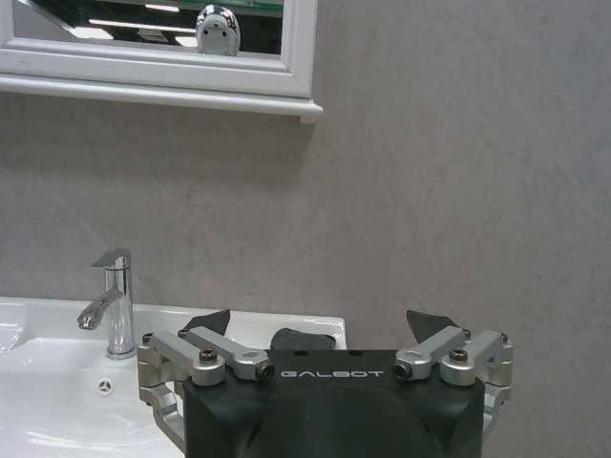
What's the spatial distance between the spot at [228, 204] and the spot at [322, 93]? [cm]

25.3

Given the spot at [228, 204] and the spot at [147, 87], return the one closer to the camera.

spot at [147, 87]

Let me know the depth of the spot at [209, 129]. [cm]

64.3

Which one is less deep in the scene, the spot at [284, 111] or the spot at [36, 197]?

spot at [284, 111]

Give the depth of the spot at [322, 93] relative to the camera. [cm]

63.3

